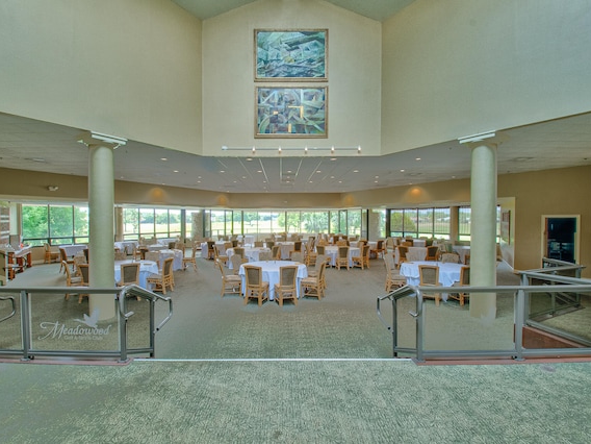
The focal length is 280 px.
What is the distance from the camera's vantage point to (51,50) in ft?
15.4

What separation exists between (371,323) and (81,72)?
705cm

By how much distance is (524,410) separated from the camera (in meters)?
2.40

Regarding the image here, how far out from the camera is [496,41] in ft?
17.1

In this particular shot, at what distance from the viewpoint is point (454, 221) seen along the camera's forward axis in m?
15.3

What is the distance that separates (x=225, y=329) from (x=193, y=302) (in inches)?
85.3

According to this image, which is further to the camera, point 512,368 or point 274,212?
point 274,212

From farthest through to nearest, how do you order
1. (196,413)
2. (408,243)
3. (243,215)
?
(243,215), (408,243), (196,413)

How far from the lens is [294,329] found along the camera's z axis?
17.3 feet

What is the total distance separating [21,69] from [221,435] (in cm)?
587

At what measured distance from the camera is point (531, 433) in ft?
7.01

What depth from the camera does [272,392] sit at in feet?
8.71

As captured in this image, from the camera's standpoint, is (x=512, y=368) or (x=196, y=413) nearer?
(x=196, y=413)

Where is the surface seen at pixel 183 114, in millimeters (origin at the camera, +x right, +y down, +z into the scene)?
(-2684, -2580, 6811)

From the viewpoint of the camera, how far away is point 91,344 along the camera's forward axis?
389 cm

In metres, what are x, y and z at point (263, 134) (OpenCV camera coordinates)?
(-0.81, -2.21, 7.23)

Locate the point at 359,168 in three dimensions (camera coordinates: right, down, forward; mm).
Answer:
(2128, -1787, 9486)

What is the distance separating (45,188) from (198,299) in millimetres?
8008

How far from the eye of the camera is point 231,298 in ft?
24.3

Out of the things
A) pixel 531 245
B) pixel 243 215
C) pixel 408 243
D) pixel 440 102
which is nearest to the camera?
pixel 440 102

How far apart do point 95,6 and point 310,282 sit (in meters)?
7.14

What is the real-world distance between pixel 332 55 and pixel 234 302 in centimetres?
670

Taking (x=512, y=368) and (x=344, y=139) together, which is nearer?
(x=512, y=368)
